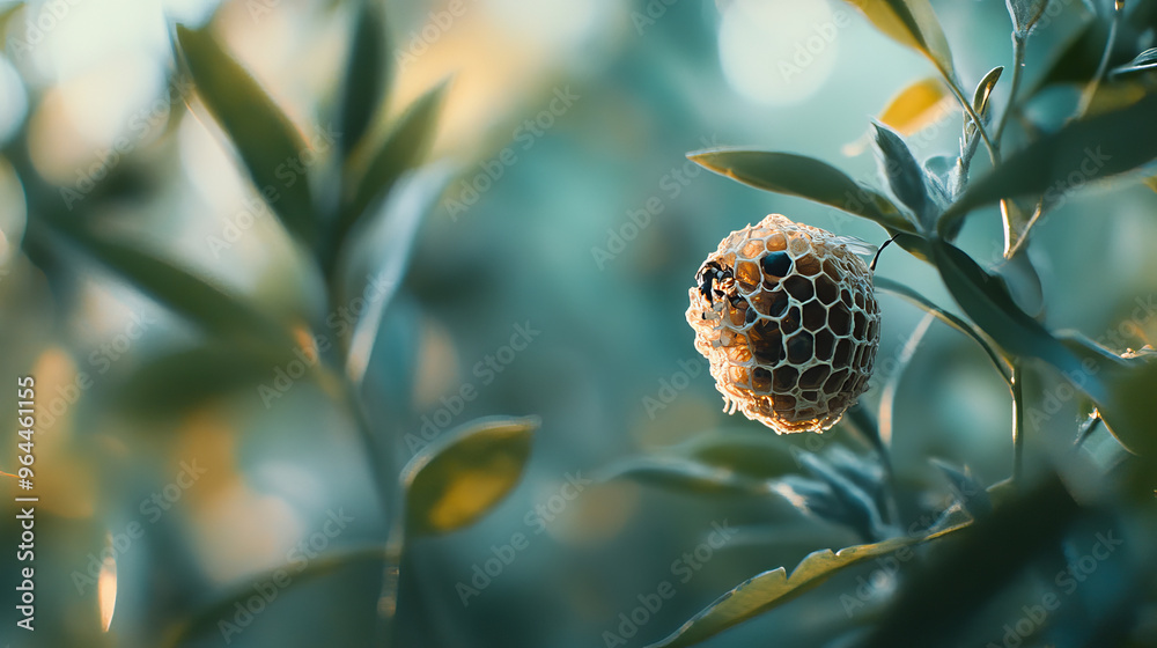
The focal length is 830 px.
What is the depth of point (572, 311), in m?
0.324
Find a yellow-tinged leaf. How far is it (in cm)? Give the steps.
Pixel: (465, 473)
Endpoints: (406, 521), (536, 418)
Size in pixels = √((536 - 406)² + (521 - 418)²) = 166 px
True size ≈ 4.0 cm
Distance from the camera = focal length · true size / size in pixels = 830 · 4.0 / 166 = 20.0 cm
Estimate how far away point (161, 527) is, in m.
0.274
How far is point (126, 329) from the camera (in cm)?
28.4
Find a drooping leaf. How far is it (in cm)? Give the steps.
Pixel: (183, 293)
Endpoints: (56, 223), (292, 348)
Size in pixels = √((292 - 56)² + (348 - 223)²) = 267 px
True size ≈ 7.3 cm
Distance from the camera = focal length · true size / size in pixels = 830 · 7.3 / 267 = 22.7 cm
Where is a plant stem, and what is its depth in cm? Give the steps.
Pixel: (1017, 424)
Endpoints: (1017, 360), (1018, 484)
Size in pixels = √((1018 - 1017)² + (484 - 360)²) = 124 px
True size ≈ 2.3 cm
Distance from the camera = focal length · true size / size in pixels = 830 · 2.3 / 124 = 15.4 cm
